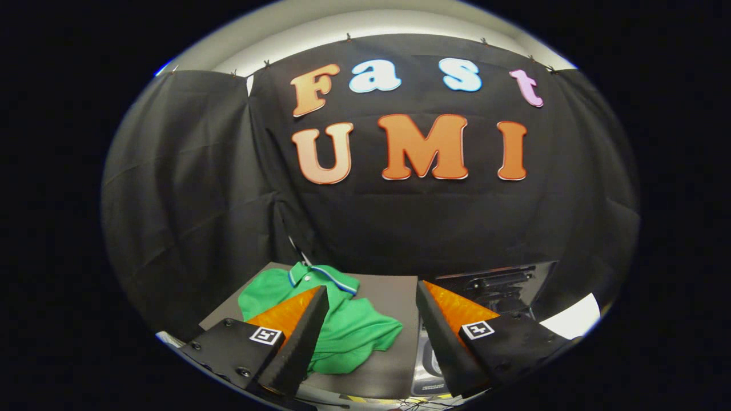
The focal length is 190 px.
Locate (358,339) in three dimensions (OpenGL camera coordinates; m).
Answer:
(-0.017, -0.216, -0.218)

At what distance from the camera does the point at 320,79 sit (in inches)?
28.06

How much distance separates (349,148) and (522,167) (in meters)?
0.867

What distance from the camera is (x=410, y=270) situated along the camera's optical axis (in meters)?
1.013

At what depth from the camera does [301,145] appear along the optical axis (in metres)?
0.879

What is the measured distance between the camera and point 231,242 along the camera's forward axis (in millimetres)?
728

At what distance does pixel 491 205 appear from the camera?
2.532 ft

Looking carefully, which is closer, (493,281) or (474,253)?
(493,281)

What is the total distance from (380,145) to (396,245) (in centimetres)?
58.4

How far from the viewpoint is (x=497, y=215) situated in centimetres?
77.9

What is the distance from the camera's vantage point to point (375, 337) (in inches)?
8.78

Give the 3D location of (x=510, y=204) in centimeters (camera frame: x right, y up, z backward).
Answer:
(70.3, 5.3, -73.9)

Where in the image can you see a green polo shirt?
[337,327]

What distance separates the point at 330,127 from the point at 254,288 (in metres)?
0.833

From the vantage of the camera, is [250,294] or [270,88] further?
[270,88]

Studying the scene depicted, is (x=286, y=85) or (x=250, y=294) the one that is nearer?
(x=250, y=294)

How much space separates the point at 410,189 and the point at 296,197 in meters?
0.665

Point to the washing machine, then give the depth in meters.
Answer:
[497, 285], 0.340 meters

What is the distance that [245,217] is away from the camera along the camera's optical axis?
0.812m
